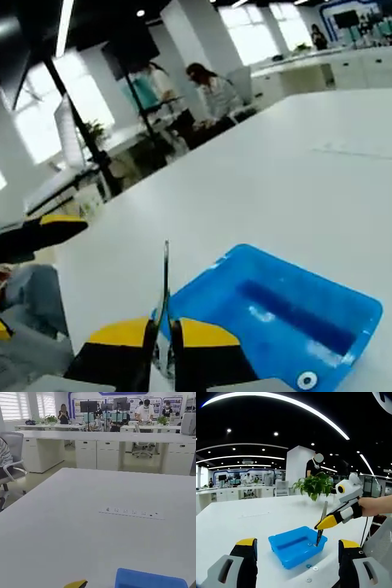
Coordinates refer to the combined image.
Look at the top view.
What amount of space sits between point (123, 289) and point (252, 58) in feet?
18.31

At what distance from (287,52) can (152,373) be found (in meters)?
6.69

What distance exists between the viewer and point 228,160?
0.66 metres

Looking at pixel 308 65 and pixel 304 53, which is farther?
pixel 304 53

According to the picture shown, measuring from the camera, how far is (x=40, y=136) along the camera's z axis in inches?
136.88

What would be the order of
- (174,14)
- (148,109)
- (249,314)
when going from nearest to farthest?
(249,314)
(148,109)
(174,14)

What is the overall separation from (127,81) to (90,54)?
8.979ft

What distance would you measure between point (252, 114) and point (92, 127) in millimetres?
1900

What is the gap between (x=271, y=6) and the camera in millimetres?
4883

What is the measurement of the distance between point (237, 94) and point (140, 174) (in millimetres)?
1424

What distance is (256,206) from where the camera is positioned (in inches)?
16.38

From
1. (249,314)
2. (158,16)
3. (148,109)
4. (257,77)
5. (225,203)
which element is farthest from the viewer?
(158,16)

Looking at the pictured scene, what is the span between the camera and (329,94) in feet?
2.89

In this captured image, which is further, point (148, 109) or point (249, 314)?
point (148, 109)

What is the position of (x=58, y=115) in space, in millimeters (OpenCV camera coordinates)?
(-503, -305, 814)

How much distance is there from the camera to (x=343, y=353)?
0.16 meters

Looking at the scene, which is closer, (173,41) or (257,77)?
(257,77)

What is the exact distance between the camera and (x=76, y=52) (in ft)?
11.54

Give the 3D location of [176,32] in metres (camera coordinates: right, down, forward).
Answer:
(-0.235, -2.744, 3.630)

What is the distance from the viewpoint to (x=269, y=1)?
189.55 inches

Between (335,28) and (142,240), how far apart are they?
7.36m

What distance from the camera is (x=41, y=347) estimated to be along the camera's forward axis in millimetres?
230

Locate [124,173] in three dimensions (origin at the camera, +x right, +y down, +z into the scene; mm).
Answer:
(-808, -262, 2823)
